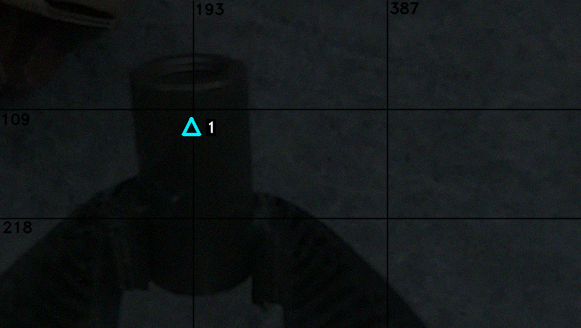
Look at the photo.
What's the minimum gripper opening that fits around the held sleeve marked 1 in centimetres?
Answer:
1.6cm.
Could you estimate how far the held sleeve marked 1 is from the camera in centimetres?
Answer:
9.6cm.
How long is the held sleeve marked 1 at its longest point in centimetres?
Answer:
3.6cm.
